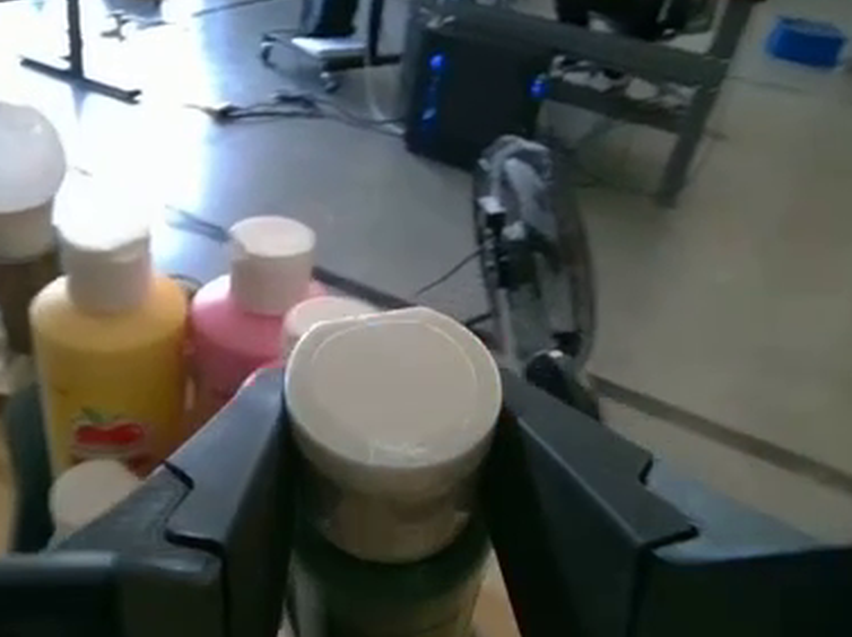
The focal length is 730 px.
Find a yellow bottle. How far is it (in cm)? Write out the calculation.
Location: (111, 312)
Edge pixels: (35, 343), (184, 343)
Apparent size = 184 - 35 = 149 px
Real size: about 4.6 cm
Distance = focal length * real size / apparent size = 730 * 4.6 / 149 = 22.5 cm
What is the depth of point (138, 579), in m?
0.038
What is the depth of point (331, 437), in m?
0.086
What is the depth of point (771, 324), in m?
2.192
